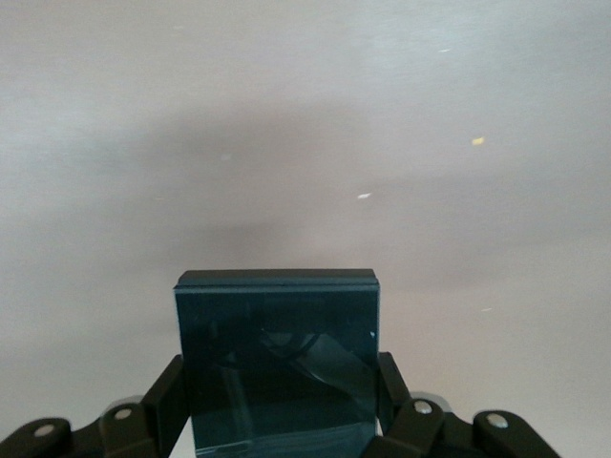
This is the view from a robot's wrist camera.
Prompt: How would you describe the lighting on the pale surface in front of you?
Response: Soft and diffuse, with faint shadows

Prompt: For this image, determine the depth of the point at column 277, row 354. [m] Just the number.
Response: 0.131

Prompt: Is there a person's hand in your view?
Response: No, there is no hand in view.

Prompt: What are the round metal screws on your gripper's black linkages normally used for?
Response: Fastening parts together

Prompt: How far off is pixel column 179, row 310 from whoever took this picture (m)? Just the number.
Response: 0.127

